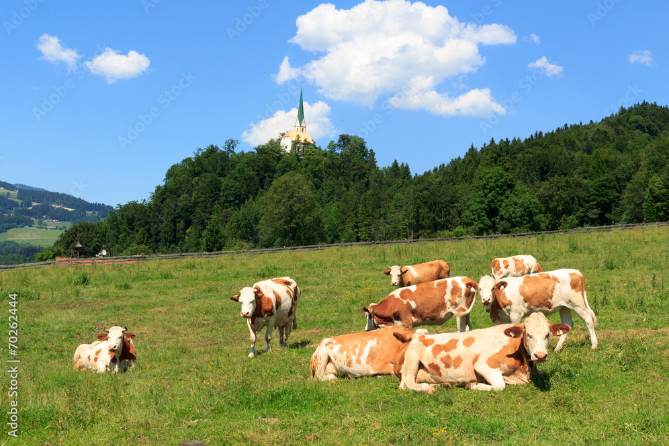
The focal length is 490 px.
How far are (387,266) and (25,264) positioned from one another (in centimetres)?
2338

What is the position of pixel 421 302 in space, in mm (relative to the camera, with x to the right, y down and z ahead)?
(2012, 1844, 11228)

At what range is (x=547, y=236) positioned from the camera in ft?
114

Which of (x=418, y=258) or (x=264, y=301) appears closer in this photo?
(x=264, y=301)

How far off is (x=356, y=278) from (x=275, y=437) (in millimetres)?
18249

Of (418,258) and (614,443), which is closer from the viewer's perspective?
(614,443)

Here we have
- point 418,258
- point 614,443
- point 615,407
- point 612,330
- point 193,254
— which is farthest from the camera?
point 193,254

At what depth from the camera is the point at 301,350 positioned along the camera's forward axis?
37.4ft

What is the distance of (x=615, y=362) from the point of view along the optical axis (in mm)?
8208

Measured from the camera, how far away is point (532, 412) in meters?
6.24

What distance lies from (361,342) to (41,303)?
1707 cm

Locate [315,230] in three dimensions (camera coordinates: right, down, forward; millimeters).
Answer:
(-2968, 1210, 75120)

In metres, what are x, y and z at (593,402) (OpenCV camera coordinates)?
(3.46, 2.41, 6.50)

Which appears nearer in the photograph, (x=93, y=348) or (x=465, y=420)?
(x=465, y=420)

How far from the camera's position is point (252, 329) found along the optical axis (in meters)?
12.1

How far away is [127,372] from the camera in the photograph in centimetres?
1040

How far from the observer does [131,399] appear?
7458 mm

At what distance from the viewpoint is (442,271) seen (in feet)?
62.5

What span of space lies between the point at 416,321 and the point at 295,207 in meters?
59.5

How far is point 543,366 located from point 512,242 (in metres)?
26.5

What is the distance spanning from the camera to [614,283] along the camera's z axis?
16.9m

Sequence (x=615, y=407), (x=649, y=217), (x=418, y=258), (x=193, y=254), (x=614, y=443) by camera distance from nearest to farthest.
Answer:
(x=614, y=443) < (x=615, y=407) < (x=418, y=258) < (x=193, y=254) < (x=649, y=217)

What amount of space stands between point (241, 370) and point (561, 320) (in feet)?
23.5
